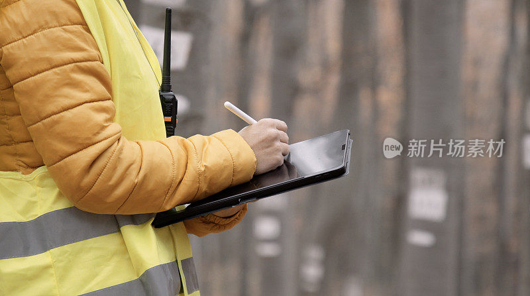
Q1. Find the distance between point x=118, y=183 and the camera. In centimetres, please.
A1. 88.9 centimetres

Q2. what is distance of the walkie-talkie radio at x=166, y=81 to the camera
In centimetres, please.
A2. 109.6 centimetres

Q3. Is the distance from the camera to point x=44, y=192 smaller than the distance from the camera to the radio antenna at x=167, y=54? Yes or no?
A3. yes

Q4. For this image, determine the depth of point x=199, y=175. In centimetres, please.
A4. 93.3 centimetres

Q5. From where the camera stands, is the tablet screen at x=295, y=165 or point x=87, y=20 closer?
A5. point x=87, y=20

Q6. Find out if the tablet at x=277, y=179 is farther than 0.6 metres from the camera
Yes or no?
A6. yes

